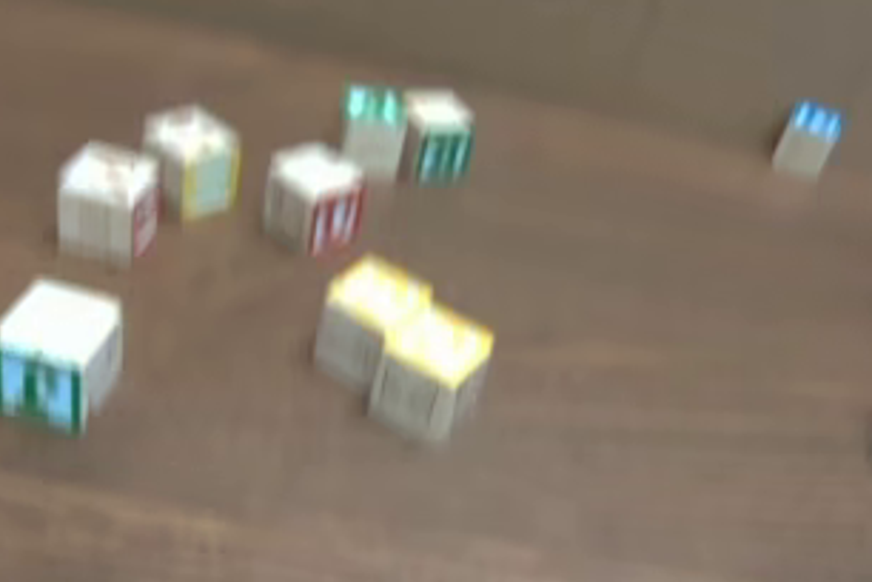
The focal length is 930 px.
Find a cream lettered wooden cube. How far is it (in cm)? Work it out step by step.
Pixel: (106, 178)
Edges: (106, 146), (106, 261)
Size in the image = 261 − 146 = 115 px
Actual size ≈ 4.7 cm
Depth = focal length × actual size / size in the image = 930 × 4.7 / 115 = 38.0 cm
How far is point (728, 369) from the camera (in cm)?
39.8
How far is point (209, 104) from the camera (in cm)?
49.4
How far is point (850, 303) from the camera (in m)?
0.467
